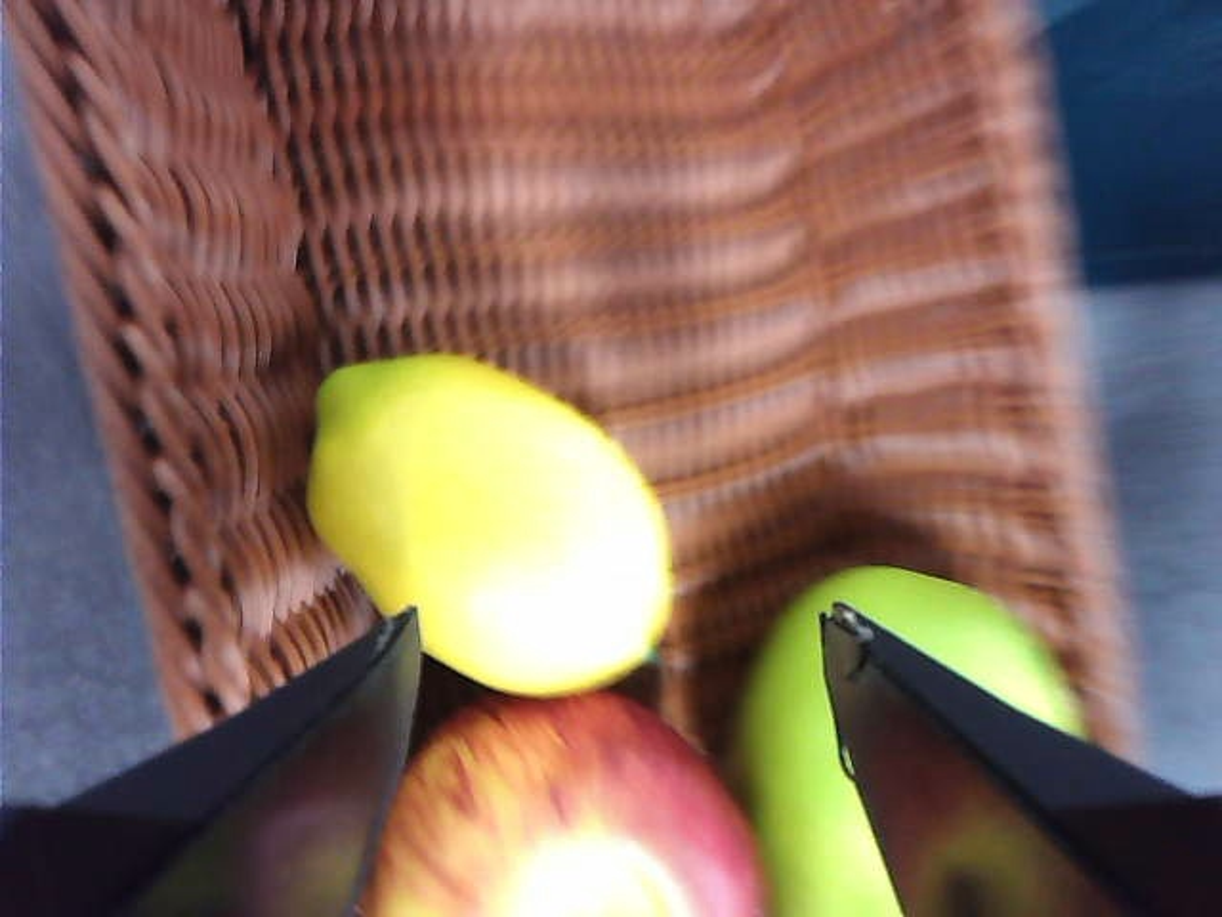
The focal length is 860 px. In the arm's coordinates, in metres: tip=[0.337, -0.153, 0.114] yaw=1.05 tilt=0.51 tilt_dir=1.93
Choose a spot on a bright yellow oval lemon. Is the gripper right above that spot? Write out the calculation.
Bright yellow oval lemon: pixel (487, 526)
Where the gripper would land: (560, 625)
Gap right in the image ≈ -0.013 m
Gap up in the image ≈ 0.018 m
Image right, in the arm's axes = (cos(yaw), sin(yaw)) = (cos(1.05), sin(1.05)) = (0.498, 0.867)
Image up, in the arm's axes = (-sin(yaw), cos(yaw)) = (-0.867, 0.498)
Move = gap right × image right + gap up × image up = -0.013 × (0.498, 0.867) + 0.018 × (-0.867, 0.498) = (-0.022, -0.002) m
Goal = tip + move = (0.337, -0.153) + (-0.022, -0.002) = (0.315, -0.155) m
Length of the move = √((-0.022)² + (-0.002)²) = 0.022 m
Lined up (within 0.02 m)? 0.022 ≥ 0.02, so no
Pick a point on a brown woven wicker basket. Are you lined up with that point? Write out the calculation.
Brown woven wicker basket: pixel (632, 249)
Where the gripper would land: (560, 625)
Gap right in the image ≈ 0.034 m
Gap up in the image ≈ 0.087 m
Image right, in the arm's axes = (cos(yaw), sin(yaw)) = (cos(1.05), sin(1.05)) = (0.498, 0.867)
Image up, in the arm's axes = (-sin(yaw), cos(yaw)) = (-0.867, 0.498)
Move = gap right × image right + gap up × image up = 0.034 × (0.498, 0.867) + 0.087 × (-0.867, 0.498) = (-0.058, 0.073) m
Goal = tip + move = (0.337, -0.153) + (-0.058, 0.073) = (0.279, -0.080) m
Length of the move = √((-0.058)² + 0.073²) = 0.093 m
Lined up (within 0.02 m)? 0.093 ≥ 0.02, so no
